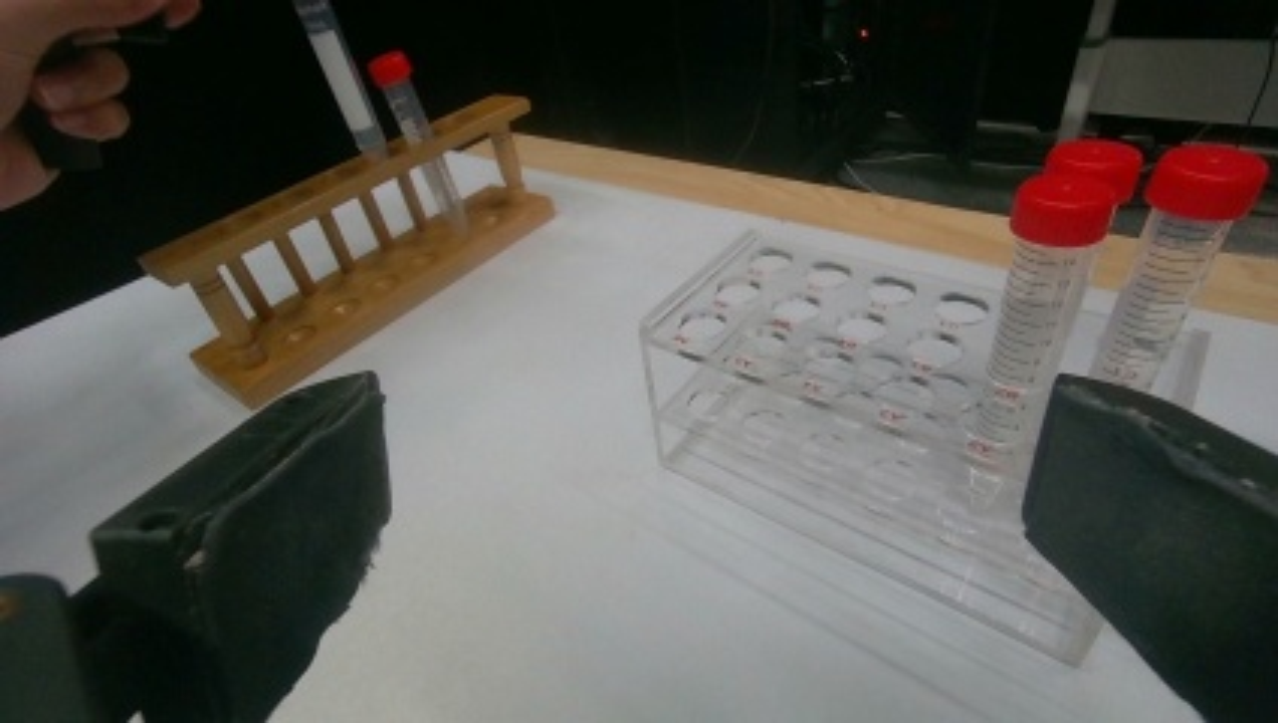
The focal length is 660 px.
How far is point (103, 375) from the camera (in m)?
0.397
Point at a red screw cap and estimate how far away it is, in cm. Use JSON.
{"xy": [1204, 188], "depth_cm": 15.3}
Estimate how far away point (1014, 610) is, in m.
0.206
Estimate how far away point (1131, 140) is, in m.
1.704
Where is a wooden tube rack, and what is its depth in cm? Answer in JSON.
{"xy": [272, 344], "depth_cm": 36.7}
